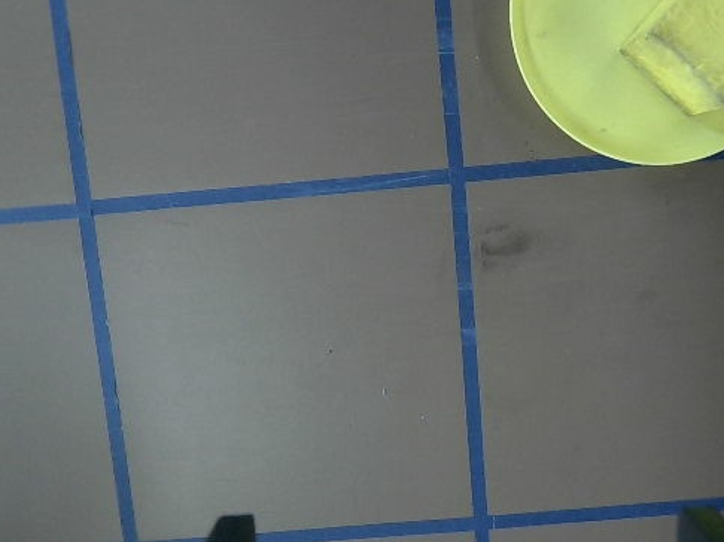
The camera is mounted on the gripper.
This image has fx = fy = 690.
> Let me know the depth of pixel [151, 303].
Roughly 18.3 in.
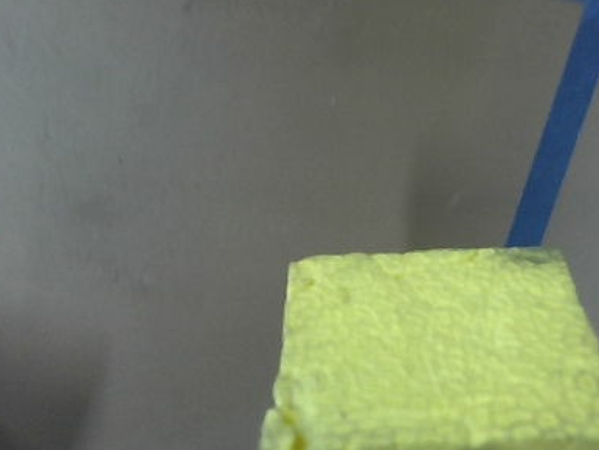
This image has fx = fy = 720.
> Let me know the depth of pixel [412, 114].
Roughly 8.0 in.
